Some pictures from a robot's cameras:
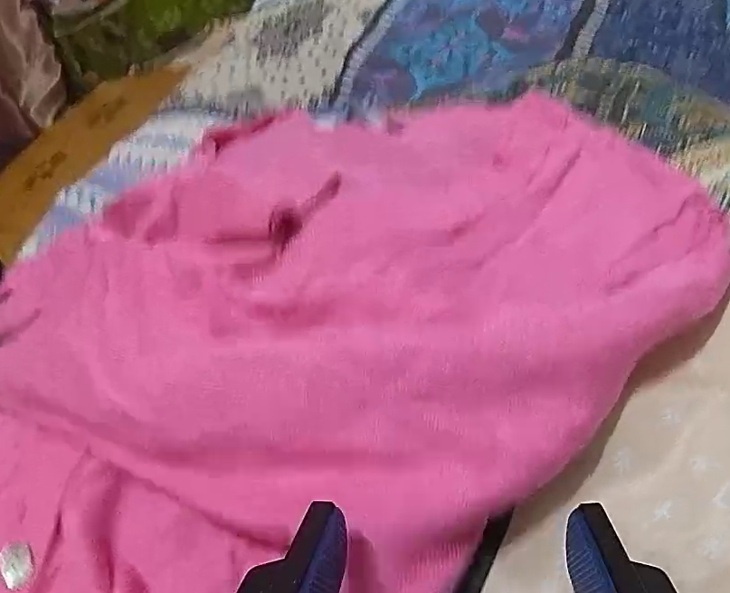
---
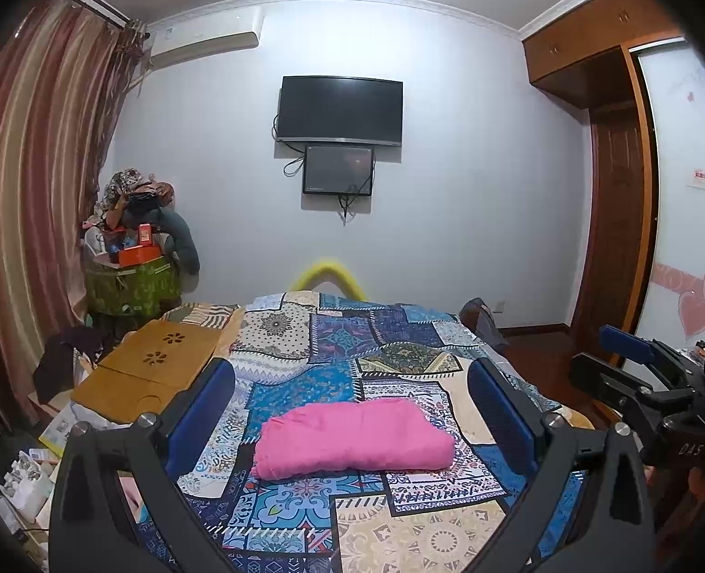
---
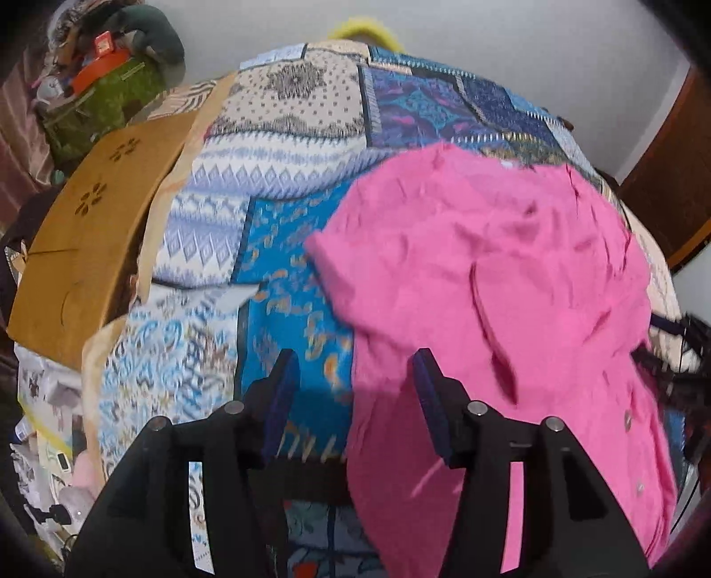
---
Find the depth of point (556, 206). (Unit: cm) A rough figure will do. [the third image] 16 centimeters
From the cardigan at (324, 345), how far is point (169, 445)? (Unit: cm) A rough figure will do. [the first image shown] 6 centimeters
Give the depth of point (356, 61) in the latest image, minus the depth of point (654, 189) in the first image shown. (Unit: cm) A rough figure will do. 19 centimeters
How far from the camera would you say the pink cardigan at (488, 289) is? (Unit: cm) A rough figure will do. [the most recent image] 14 centimeters
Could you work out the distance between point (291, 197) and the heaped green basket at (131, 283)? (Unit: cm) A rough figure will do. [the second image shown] 107 centimeters
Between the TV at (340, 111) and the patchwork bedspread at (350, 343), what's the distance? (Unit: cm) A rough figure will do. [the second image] 131 centimeters
